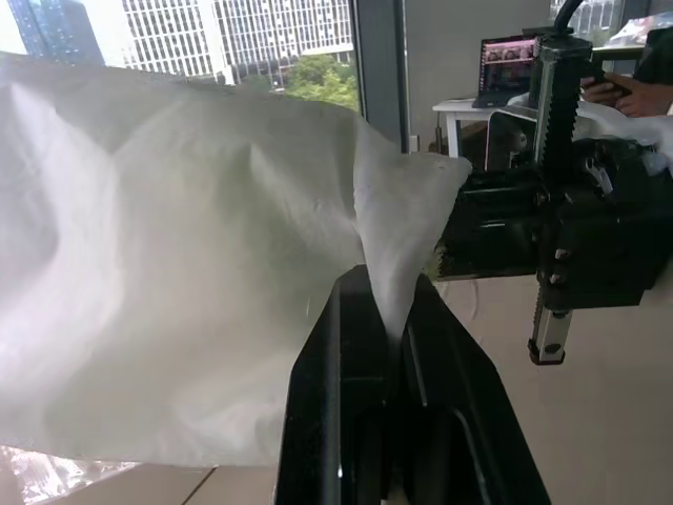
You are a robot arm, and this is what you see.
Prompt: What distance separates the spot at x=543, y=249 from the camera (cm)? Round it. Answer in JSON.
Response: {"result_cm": 14}

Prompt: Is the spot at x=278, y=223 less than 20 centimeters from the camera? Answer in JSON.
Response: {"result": true}

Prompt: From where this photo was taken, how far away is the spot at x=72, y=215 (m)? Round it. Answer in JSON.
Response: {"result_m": 0.12}

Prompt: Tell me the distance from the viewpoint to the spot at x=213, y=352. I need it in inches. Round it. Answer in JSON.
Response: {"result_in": 5}

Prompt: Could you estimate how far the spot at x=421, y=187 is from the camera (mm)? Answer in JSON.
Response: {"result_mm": 88}

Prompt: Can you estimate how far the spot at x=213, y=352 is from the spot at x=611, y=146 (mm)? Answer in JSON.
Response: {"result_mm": 138}

